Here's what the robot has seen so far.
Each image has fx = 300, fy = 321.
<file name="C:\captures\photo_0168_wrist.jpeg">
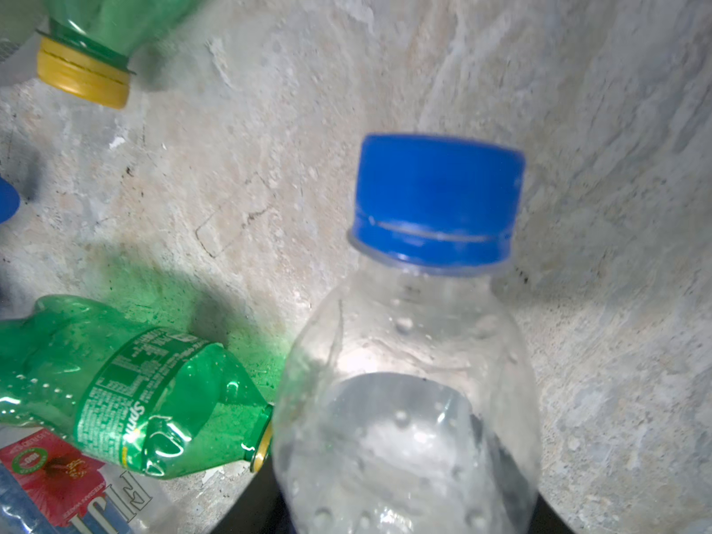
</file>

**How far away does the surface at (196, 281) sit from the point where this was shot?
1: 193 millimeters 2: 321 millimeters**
1: 193 millimeters

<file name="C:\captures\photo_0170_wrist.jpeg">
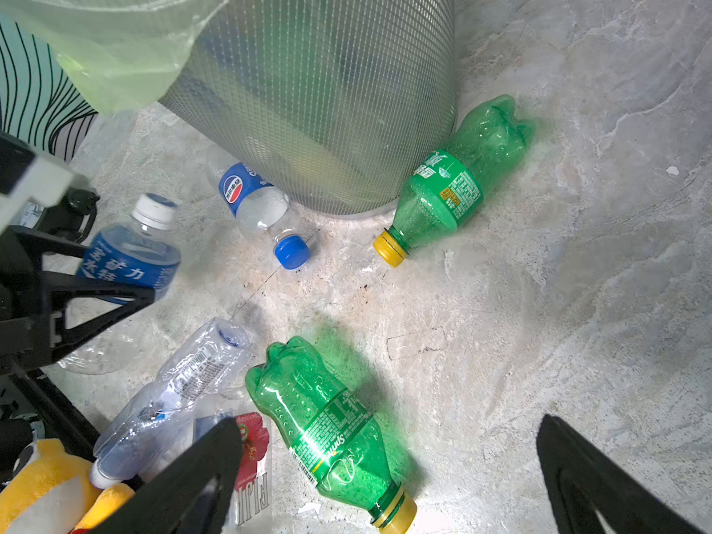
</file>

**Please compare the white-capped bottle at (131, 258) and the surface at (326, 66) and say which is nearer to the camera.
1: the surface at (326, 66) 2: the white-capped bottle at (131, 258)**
1: the surface at (326, 66)

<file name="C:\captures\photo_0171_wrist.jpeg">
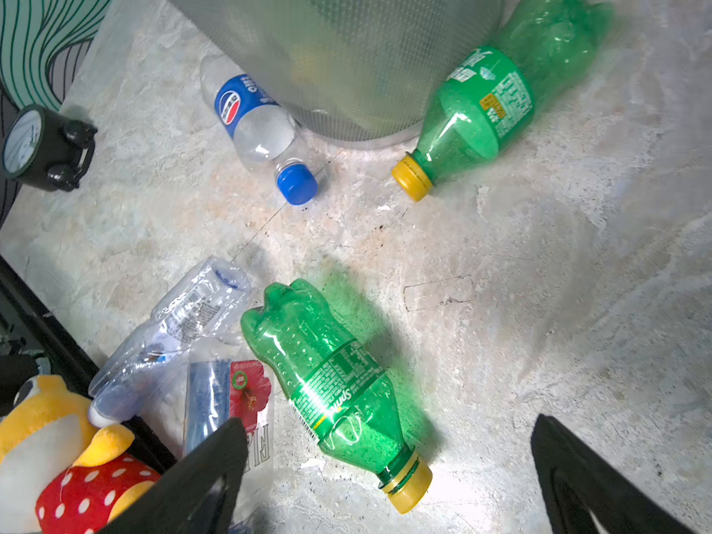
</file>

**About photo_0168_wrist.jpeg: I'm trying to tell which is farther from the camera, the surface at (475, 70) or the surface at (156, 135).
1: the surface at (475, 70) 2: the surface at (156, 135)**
2: the surface at (156, 135)

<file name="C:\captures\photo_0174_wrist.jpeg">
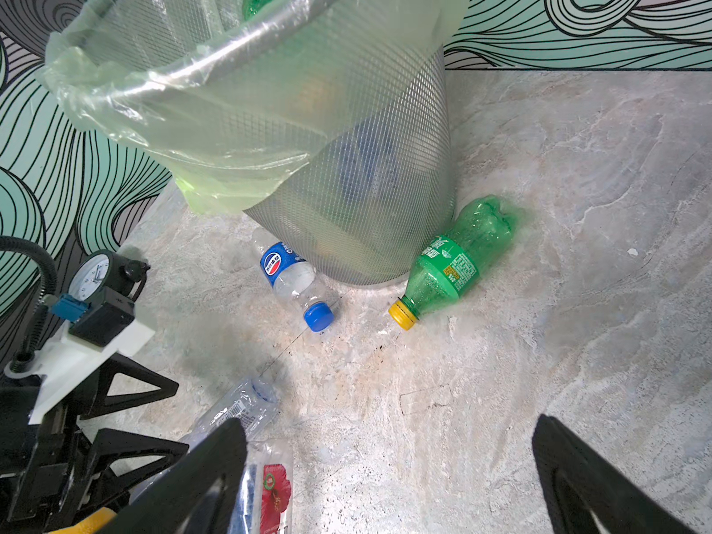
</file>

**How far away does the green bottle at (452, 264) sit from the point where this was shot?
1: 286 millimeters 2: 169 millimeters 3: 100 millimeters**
1: 286 millimeters

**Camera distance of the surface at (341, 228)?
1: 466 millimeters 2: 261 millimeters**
2: 261 millimeters

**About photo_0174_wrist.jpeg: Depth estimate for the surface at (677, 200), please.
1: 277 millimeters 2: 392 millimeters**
1: 277 millimeters

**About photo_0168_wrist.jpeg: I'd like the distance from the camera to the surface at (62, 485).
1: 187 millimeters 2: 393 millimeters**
1: 187 millimeters

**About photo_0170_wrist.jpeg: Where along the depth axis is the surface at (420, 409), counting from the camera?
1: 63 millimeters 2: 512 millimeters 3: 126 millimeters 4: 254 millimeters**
4: 254 millimeters

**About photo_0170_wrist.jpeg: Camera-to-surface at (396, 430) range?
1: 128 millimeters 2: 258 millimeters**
2: 258 millimeters

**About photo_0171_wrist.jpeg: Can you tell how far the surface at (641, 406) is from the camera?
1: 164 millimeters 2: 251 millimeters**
1: 164 millimeters

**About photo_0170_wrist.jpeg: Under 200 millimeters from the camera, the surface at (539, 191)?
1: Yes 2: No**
2: No

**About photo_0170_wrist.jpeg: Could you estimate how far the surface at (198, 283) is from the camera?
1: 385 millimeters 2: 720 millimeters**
1: 385 millimeters

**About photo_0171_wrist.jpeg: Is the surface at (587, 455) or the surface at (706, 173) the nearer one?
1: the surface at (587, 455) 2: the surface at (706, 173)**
1: the surface at (587, 455)

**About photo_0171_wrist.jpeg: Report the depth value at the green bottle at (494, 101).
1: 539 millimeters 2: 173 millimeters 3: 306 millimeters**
2: 173 millimeters

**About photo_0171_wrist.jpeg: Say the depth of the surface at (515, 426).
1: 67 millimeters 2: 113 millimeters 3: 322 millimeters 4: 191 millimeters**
4: 191 millimeters

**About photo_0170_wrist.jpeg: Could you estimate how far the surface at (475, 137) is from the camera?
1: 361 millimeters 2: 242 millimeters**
2: 242 millimeters

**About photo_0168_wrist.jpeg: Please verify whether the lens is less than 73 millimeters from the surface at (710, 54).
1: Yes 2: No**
2: No

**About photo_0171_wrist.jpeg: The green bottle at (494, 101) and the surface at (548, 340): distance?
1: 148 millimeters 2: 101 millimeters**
1: 148 millimeters

